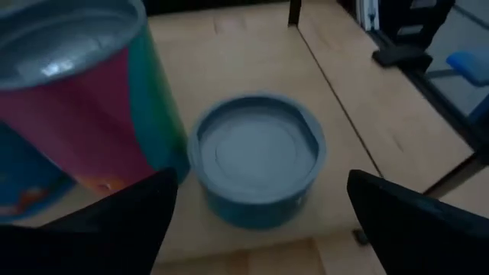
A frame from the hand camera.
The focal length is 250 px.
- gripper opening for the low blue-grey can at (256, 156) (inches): 2.5
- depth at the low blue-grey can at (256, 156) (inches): 4.8
